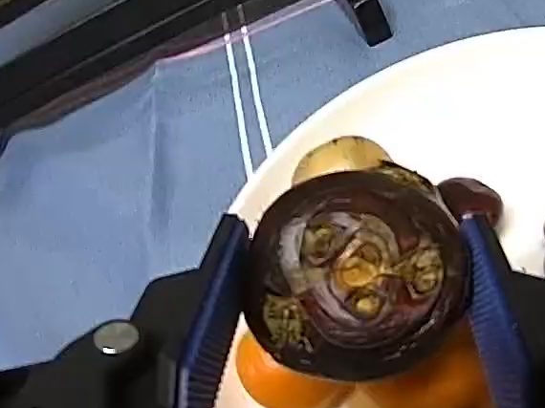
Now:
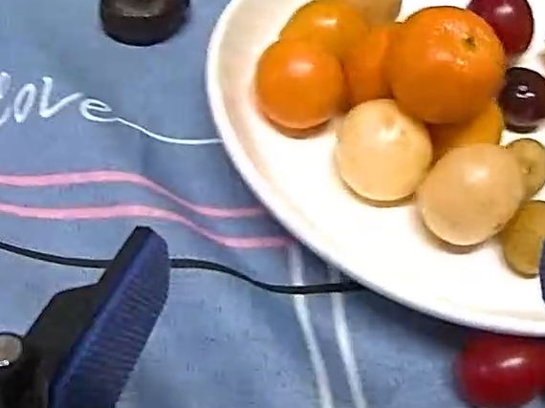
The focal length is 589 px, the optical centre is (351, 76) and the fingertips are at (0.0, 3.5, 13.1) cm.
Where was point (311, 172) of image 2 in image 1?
out of view
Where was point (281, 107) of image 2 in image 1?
[281, 402]
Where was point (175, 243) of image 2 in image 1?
out of view
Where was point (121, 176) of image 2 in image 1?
out of view
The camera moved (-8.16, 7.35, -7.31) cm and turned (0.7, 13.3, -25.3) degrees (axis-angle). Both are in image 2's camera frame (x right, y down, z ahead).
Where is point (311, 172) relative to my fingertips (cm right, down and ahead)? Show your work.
In image 1: out of view, so can't triangulate
Estimated depth ≈ 23.3 cm
Right of the camera = (x - centre x) · depth / focal length = (311 - 351) · 23.3 / 589 = -1.6 cm
Down from the camera = (y - centre y) · depth / focal length = (172 - 76) · 23.3 / 589 = 3.8 cm
Offset = (right, down, depth) - fingertips = (-1.6, 3.8, 23.3) - (0.0, 3.5, 13.1) = (-1.6, 0.3, 10.2) cm
Between the fingers? no
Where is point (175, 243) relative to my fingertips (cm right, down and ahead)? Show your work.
In image 1: out of view, so can't triangulate
Estimated depth ≈ 19.4 cm
Right of the camera ≈ -6.2 cm
Down from the camera ≈ 5.9 cm
Offset = (right, down, depth) - fingertips = (-6.2, 5.9, 19.4) - (0.0, 3.5, 13.1) = (-6.2, 2.4, 6.3) cm
Between the fingers? no
